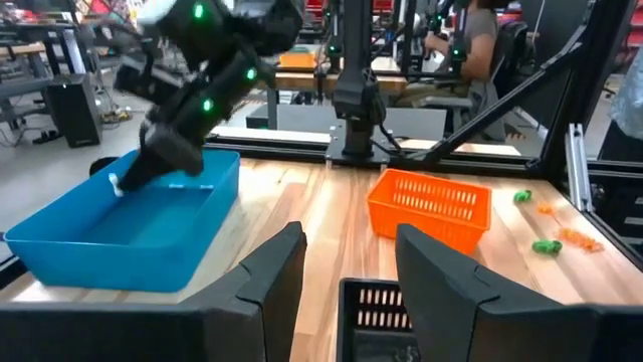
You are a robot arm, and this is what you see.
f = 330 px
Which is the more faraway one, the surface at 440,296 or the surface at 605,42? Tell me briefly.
The surface at 605,42.
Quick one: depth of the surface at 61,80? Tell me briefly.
Looks like 115 inches.
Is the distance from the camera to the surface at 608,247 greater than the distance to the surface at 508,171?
no
